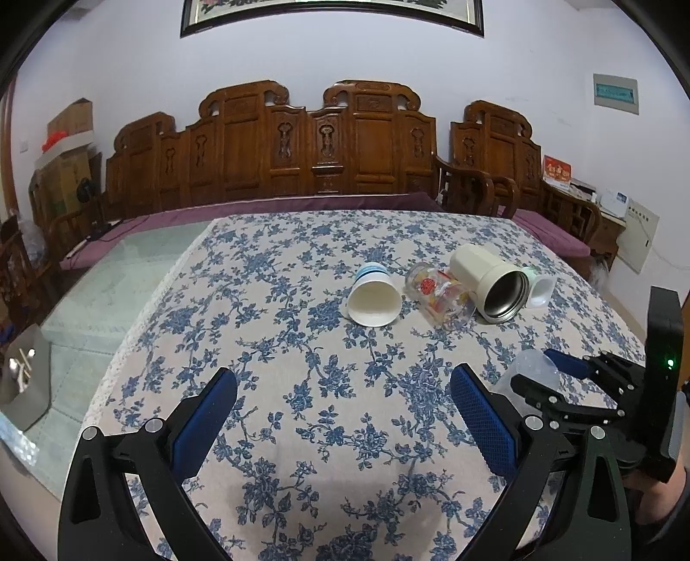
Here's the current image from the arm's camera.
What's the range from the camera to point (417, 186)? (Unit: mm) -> 1322 millimetres.
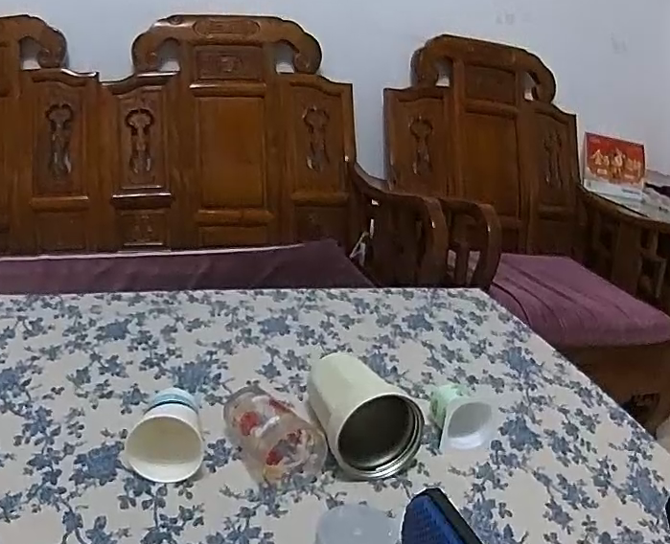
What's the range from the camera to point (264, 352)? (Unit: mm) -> 768 millimetres.
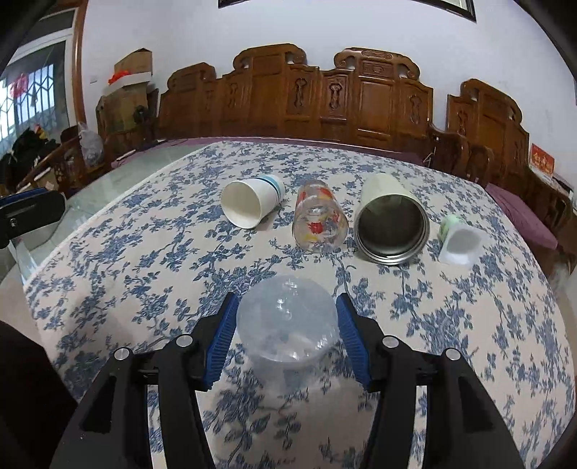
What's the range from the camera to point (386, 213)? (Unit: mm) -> 250 millimetres.
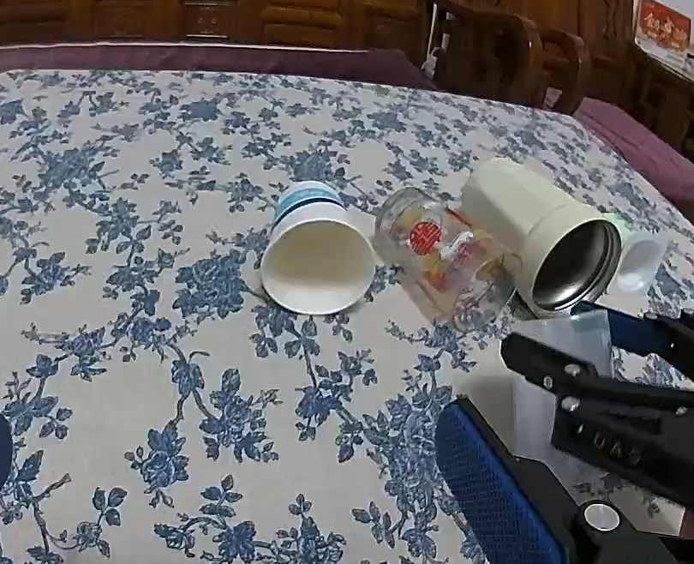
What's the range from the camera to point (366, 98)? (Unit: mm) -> 706 millimetres.
